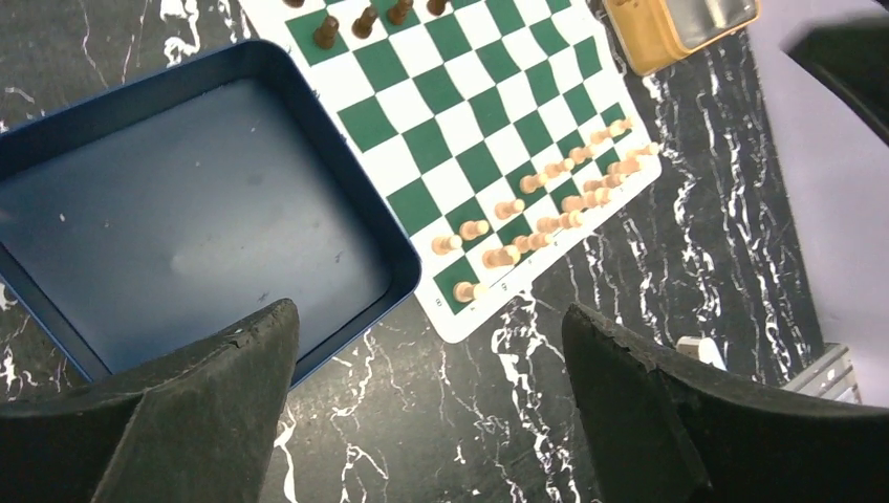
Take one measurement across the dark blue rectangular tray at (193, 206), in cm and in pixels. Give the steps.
Real size ~ 19.0 cm
Edge pixels: (44, 327), (339, 135)
Size in pixels = sqrt((339 - 44)**2 + (327 - 135)**2) = 352 px
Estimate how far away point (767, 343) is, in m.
0.581
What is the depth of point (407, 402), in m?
0.348
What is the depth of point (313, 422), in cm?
31.5
